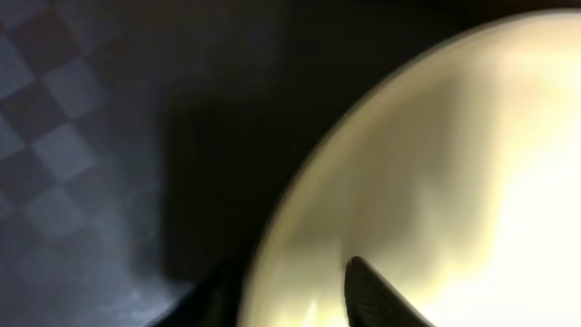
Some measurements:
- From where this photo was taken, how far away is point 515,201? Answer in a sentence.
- The camera is 11.1 centimetres from point 515,201.
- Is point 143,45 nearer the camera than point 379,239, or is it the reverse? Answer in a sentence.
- The closer one is point 143,45.
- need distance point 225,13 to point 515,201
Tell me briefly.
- Best guess: 11.7 centimetres.
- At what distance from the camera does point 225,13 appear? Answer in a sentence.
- It's 8.2 centimetres away.
